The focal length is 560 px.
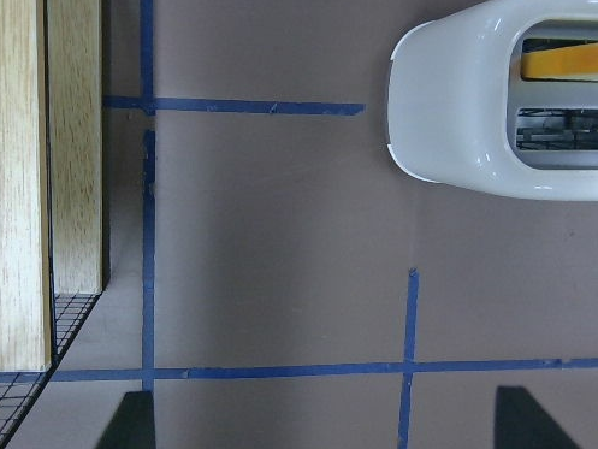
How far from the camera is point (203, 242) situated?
19.01 inches

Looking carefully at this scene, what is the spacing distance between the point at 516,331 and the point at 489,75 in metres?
0.304

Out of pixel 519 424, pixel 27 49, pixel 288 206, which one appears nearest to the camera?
pixel 519 424

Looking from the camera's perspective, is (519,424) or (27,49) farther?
(27,49)

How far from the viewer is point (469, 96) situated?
339 mm

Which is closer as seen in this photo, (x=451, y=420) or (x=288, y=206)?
(x=288, y=206)

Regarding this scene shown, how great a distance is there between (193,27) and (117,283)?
22.6 cm

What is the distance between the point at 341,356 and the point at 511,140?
0.268 m

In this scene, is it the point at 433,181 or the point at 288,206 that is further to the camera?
the point at 288,206

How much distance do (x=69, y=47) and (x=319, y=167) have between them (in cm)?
22.7

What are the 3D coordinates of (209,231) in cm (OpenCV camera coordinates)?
(-7.7, 0.6, 48.2)

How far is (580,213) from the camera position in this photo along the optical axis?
534 millimetres

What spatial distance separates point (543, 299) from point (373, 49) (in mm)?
287

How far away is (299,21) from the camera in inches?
18.11

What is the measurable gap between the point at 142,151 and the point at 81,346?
0.587ft

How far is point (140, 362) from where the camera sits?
0.494 metres

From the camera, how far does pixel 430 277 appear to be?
52.2 centimetres

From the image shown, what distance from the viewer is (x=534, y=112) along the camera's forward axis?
359mm

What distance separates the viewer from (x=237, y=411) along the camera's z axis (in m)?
0.517

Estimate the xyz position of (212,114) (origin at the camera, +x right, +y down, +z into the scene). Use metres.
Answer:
(-0.073, -0.092, 0.463)

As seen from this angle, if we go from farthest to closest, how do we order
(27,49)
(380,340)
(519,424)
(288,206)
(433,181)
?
(380,340) > (288,206) > (433,181) > (27,49) > (519,424)

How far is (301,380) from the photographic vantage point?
0.522m

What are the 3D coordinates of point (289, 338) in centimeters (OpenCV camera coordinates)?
(-0.9, 10.4, 51.2)
